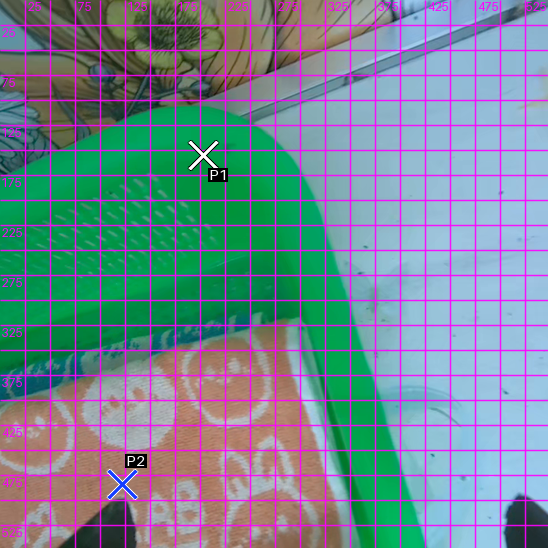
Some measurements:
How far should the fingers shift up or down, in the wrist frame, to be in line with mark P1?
That's 0.069 m up, gripper frame.
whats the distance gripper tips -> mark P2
roughly 0.153 m
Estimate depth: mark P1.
I'd say 0.157 m.
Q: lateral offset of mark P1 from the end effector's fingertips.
Just about 0.047 m left.
